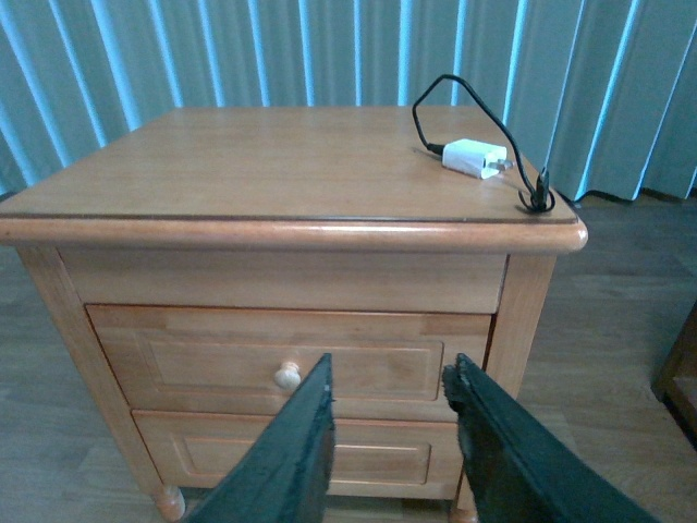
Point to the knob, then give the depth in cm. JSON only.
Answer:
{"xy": [288, 377], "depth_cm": 40.7}

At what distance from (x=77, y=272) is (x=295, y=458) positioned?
38.4 cm

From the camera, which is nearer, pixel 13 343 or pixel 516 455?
pixel 516 455

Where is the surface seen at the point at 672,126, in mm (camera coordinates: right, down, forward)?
(1017, -441, 1351)

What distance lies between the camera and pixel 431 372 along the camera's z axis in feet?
1.356

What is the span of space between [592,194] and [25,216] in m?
1.686

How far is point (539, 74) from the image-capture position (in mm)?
1279

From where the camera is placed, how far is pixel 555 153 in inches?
56.65

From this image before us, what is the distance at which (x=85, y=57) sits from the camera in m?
1.246

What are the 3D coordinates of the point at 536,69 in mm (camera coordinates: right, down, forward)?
(554, -586, 1274)

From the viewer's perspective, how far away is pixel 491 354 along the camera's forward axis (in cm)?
39.3

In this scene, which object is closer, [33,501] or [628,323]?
[33,501]

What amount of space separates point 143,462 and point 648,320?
104.4 centimetres

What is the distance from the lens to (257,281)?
36.6 cm

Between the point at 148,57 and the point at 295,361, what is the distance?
1.225 m

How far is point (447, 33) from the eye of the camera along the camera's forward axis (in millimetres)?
1249

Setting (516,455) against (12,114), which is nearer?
(516,455)

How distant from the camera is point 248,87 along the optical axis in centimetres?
133.6
